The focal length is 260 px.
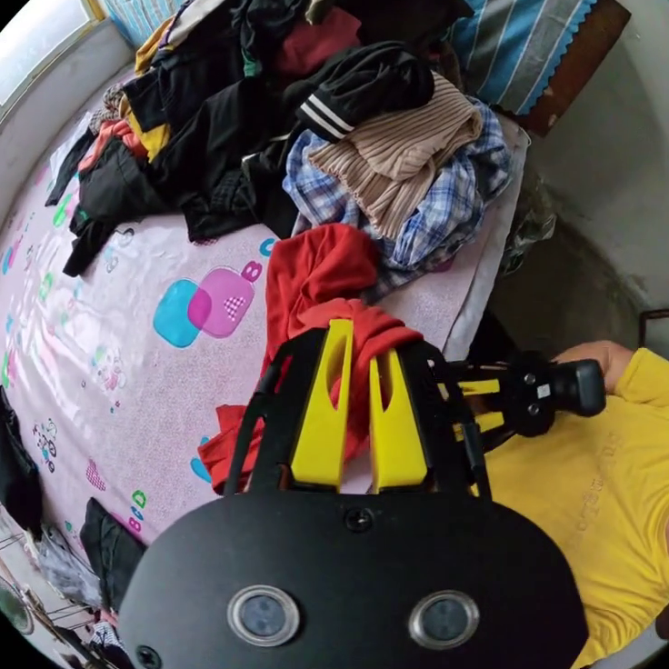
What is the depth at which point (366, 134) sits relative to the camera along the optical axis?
437 mm

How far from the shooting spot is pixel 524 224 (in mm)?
1250

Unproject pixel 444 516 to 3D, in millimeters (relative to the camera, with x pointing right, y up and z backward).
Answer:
(25, -43, -47)

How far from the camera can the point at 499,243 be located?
0.609 m

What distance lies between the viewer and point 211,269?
2.064 ft

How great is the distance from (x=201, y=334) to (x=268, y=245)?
28.4cm

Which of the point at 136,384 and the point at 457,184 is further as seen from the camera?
the point at 136,384

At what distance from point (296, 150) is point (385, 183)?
0.727ft

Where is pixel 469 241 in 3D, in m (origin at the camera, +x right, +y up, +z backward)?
(0.331, 0.229, -0.549)

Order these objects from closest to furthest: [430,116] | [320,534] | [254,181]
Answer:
1. [320,534]
2. [430,116]
3. [254,181]

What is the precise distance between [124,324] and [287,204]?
0.591 meters

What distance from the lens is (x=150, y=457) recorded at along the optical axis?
0.562 metres

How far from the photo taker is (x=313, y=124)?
0.420 meters

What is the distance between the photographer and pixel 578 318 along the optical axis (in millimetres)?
1514

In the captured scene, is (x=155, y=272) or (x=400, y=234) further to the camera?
(x=155, y=272)

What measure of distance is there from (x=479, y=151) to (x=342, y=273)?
48.2 cm

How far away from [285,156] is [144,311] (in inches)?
22.33

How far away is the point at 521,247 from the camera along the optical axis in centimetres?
136.9

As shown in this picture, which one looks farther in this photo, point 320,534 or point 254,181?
point 254,181

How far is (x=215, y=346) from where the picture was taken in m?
0.601

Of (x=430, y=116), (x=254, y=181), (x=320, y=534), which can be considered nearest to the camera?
(x=320, y=534)

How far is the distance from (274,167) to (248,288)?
0.997 feet

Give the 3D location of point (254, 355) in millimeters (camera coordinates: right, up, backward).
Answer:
(-192, -51, -595)
